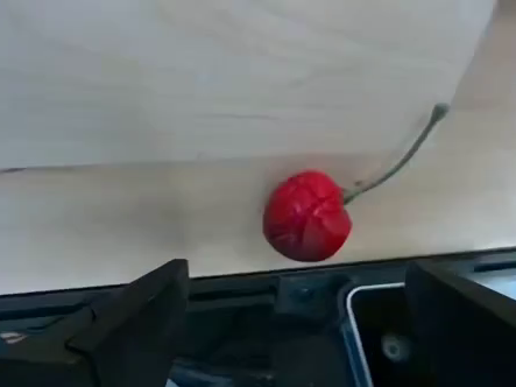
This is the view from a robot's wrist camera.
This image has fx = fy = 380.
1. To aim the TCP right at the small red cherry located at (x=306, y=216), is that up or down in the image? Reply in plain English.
Needs to go up.
